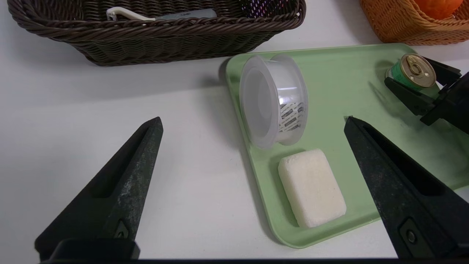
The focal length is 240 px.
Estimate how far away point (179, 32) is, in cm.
23.7
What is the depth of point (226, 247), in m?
0.262
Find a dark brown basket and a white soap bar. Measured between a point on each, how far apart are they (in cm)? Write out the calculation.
Dark brown basket: pixel (158, 33), depth ≈ 23.0 cm
White soap bar: pixel (311, 186), depth ≈ 27.6 cm
Offset in the image plane ≈ 23.1 cm
Depth offset = 27.6 - 23.0 = 4.6 cm
Distance = √(offset in the image plane² + depth offset²) = √(23.1² + 4.6²) = 23.6 cm
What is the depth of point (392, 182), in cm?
8.1
